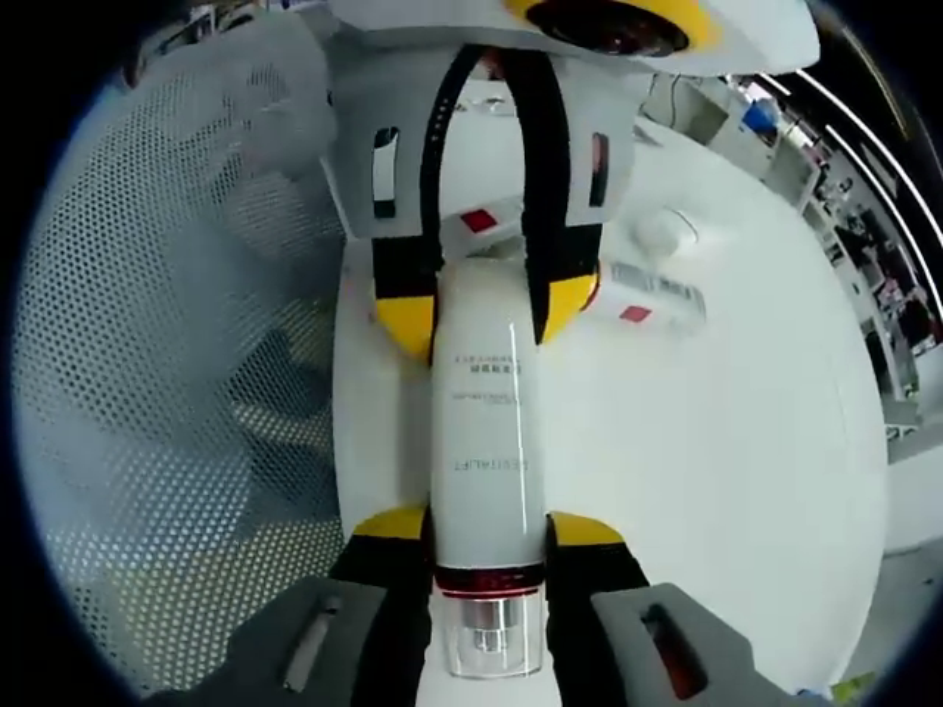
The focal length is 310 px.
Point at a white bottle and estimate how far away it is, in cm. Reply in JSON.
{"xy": [489, 516], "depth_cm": 8.9}
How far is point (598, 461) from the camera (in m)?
0.142
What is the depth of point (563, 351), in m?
0.159
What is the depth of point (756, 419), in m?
0.173
